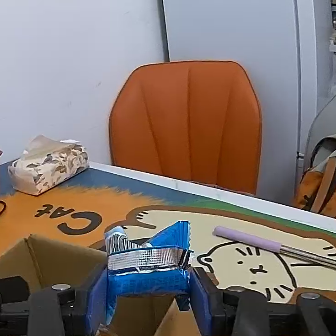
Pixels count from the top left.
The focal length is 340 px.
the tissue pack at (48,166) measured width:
10 cm.
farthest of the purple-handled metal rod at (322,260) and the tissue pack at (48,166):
The tissue pack.
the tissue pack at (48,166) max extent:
15 cm.
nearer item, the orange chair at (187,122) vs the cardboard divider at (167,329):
The cardboard divider.
